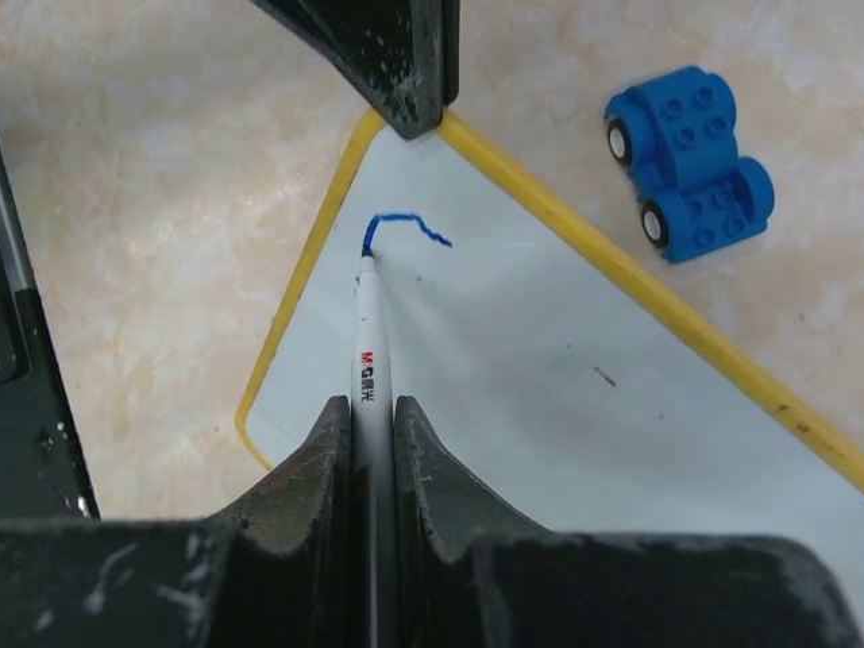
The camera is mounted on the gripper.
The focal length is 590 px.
| length estimate for the blue toy car (centimeters) | 9 |
| depth of the blue toy car (centimeters) | 30 |
